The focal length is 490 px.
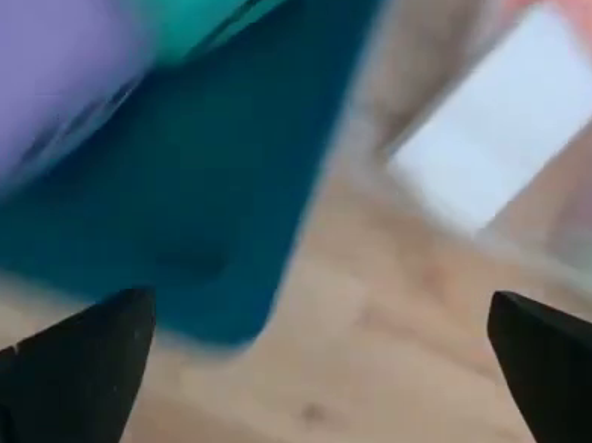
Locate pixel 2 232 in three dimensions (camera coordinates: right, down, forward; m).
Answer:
(-0.131, 0.005, 0.214)

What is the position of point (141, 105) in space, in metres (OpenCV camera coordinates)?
(-0.071, -0.053, 0.223)

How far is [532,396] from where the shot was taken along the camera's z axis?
0.305 feet

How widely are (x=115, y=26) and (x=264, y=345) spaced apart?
0.162 meters

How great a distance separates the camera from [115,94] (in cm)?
16.9

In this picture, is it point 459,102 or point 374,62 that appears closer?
point 459,102

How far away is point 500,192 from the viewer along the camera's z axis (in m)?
0.241

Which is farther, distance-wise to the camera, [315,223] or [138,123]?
[315,223]

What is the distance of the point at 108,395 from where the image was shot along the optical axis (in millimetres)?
83

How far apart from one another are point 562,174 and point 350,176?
4.84 inches

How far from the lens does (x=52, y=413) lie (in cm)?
6.7

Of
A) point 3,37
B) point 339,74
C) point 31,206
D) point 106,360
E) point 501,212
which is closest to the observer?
point 106,360

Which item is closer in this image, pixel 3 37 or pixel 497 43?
pixel 3 37

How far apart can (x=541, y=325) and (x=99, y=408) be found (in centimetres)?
7.9

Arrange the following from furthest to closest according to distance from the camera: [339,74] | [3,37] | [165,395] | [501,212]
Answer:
[501,212] → [165,395] → [339,74] → [3,37]

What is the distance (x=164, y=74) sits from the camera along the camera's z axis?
0.733 feet

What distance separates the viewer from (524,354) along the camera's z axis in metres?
0.095

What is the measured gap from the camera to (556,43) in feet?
0.735

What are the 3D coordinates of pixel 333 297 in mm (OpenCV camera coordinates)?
(19, 39, 253)

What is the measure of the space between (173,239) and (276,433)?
0.113 m

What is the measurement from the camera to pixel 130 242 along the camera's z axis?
0.228m

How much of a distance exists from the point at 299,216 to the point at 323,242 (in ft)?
0.234

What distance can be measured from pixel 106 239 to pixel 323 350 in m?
0.120
